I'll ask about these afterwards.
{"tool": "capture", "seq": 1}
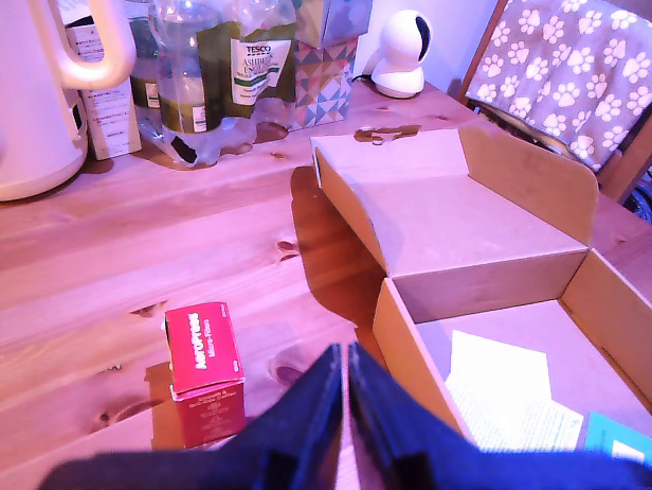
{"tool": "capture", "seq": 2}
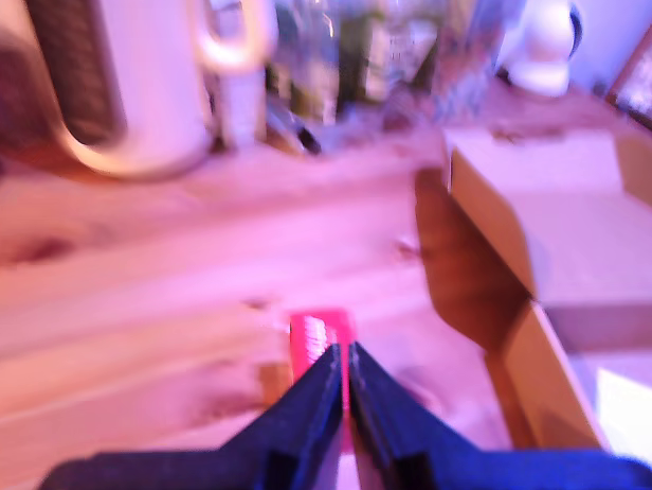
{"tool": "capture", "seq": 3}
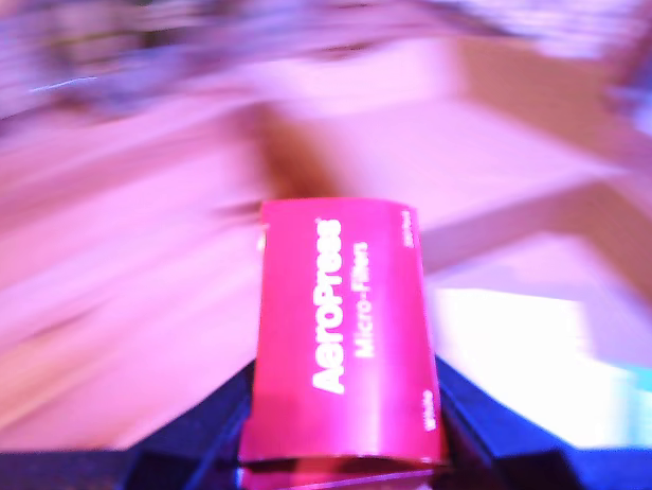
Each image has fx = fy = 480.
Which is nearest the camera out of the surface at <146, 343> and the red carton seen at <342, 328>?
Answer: red carton seen at <342, 328>
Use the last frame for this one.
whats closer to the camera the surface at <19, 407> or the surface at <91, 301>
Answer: surface at <19, 407>
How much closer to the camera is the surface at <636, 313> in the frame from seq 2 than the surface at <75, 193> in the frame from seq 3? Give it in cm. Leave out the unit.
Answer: 6.7
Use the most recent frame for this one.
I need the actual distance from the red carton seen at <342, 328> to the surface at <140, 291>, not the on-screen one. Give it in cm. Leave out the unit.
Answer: 28.3
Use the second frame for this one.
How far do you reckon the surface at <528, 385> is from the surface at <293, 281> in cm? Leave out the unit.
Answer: 19.5
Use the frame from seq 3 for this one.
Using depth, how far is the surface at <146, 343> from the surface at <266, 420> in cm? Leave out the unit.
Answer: 25.2
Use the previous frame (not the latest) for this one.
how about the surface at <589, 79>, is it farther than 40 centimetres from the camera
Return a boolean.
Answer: true
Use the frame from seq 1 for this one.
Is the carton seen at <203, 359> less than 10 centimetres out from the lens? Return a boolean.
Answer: false
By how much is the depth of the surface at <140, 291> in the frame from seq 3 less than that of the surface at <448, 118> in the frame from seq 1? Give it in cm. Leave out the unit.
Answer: 38.6
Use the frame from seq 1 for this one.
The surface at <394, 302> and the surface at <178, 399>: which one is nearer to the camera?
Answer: surface at <178, 399>
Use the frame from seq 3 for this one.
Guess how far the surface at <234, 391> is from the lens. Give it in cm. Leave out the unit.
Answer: 9.9
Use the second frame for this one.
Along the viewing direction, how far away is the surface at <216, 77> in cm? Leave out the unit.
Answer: 44.2
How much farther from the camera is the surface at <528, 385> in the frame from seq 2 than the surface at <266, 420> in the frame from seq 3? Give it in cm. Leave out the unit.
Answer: 23.7
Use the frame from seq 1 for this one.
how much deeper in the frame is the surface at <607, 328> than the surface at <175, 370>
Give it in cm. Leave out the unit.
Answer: 13.2
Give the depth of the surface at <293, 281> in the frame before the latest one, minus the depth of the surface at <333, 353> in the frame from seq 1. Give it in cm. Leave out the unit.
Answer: 28.6
